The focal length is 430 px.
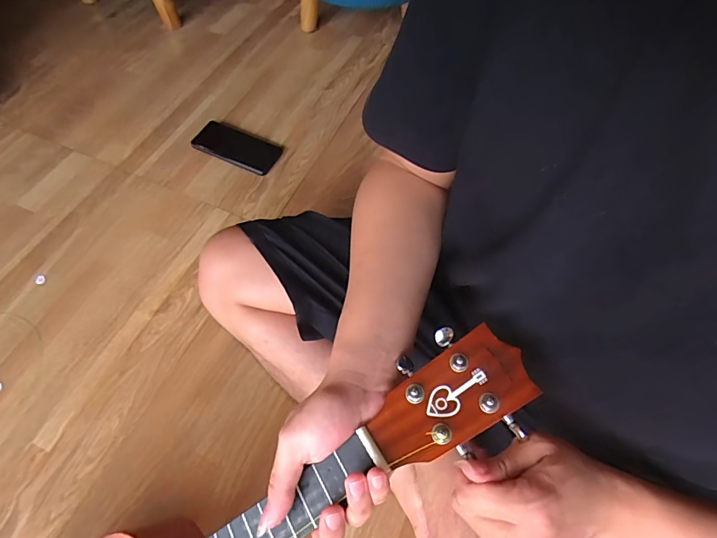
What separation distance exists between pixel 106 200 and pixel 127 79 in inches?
14.08

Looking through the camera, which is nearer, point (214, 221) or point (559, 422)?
point (559, 422)

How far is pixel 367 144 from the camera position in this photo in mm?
853

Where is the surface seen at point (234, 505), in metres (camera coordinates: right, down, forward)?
(-0.155, 0.296, 0.535)

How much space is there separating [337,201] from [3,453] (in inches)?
23.86

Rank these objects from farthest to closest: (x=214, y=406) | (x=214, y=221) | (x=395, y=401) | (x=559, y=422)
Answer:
(x=214, y=221) > (x=214, y=406) > (x=559, y=422) > (x=395, y=401)

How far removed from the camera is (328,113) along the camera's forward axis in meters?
0.900

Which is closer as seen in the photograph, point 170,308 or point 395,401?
point 395,401

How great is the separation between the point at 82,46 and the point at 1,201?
0.444m

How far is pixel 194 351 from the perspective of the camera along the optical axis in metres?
0.626

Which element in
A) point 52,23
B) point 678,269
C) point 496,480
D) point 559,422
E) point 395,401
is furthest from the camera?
point 52,23

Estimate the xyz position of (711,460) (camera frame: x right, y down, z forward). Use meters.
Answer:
(0.223, 0.121, 0.271)

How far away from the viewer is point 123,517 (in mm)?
520

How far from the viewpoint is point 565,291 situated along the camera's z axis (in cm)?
28.0

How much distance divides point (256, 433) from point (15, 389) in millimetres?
344

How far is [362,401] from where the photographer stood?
316 millimetres

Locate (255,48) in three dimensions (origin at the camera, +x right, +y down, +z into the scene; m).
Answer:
(-0.243, -0.521, 1.013)

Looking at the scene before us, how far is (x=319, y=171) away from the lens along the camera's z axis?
82.2 centimetres

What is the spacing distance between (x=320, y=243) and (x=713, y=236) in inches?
15.39

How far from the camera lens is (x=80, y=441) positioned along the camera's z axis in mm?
565

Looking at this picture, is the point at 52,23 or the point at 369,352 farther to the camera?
the point at 52,23

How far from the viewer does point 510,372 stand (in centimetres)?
31.0

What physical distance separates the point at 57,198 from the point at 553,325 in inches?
32.69
